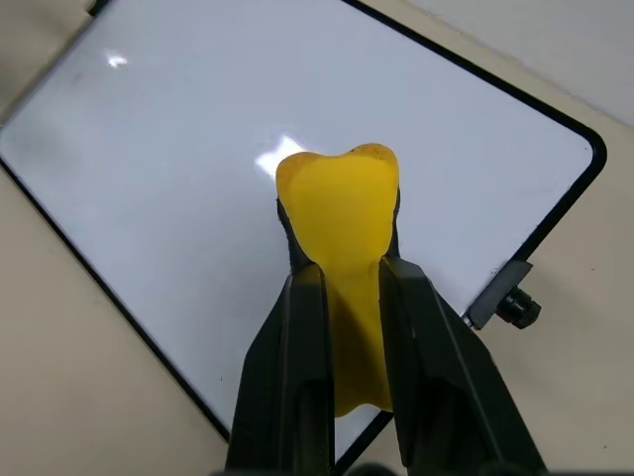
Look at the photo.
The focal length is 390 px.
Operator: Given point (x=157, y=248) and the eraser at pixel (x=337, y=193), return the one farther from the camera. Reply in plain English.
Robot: Between the eraser at pixel (x=337, y=193) and point (x=157, y=248), the one that lies farther from the camera is point (x=157, y=248).
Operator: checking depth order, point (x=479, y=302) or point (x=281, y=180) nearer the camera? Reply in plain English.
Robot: Looking at point (x=479, y=302) and point (x=281, y=180), what sits nearer the lens is point (x=281, y=180).
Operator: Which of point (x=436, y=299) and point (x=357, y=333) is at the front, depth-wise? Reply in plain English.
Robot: Measured from the camera, the closer of point (x=436, y=299) and point (x=357, y=333) is point (x=436, y=299).
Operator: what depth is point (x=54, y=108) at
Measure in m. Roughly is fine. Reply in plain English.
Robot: In camera coordinates, point (x=54, y=108) has a depth of 0.23 metres.
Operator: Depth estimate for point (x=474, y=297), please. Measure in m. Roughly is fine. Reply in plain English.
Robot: The image puts point (x=474, y=297) at a depth of 0.15 metres.
